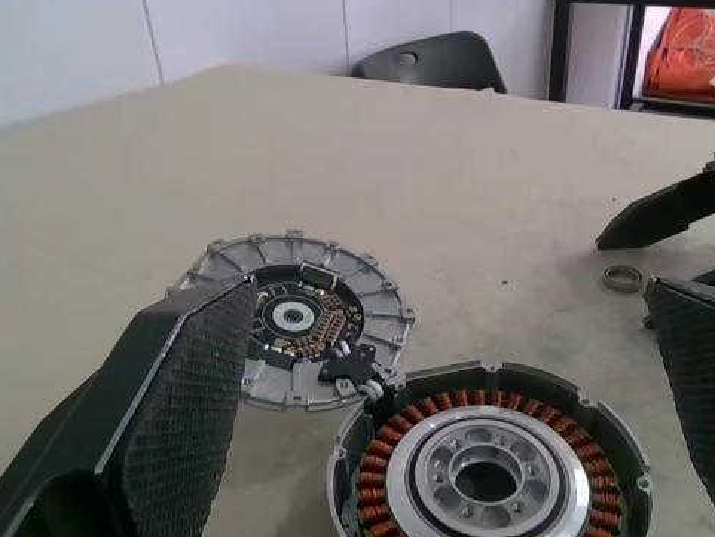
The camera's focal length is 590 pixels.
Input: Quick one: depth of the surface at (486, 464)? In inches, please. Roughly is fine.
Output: 7
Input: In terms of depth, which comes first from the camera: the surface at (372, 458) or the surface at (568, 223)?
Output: surface at (372, 458)
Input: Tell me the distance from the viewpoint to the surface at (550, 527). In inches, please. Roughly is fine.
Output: 6
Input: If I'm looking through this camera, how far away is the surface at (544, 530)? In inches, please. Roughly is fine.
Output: 6
